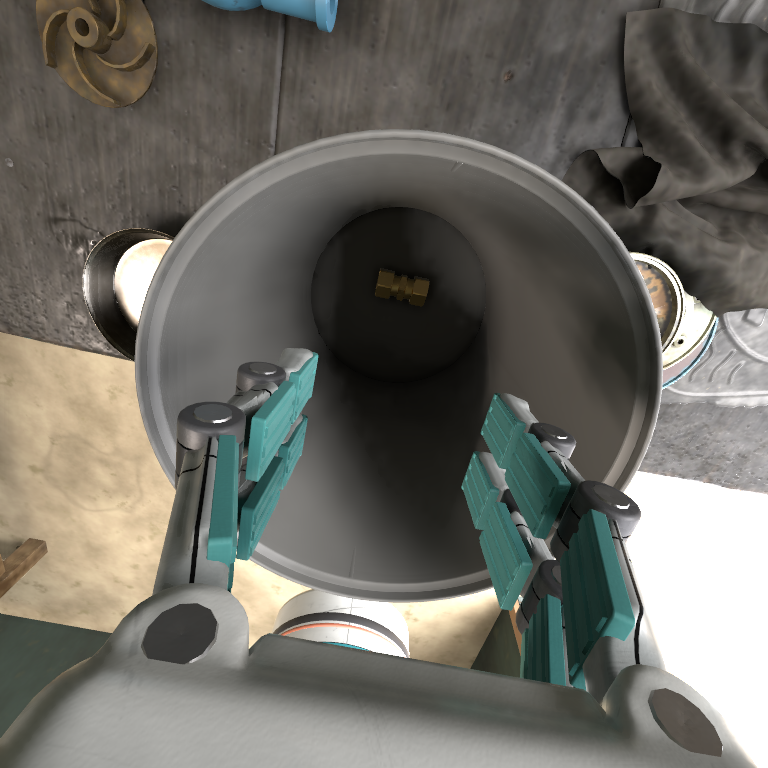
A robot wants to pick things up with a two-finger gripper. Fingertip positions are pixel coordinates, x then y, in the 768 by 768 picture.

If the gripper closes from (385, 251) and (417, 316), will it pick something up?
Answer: No

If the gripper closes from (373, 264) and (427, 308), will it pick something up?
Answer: Yes

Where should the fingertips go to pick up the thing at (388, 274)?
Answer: [[363, 278], [440, 292]]

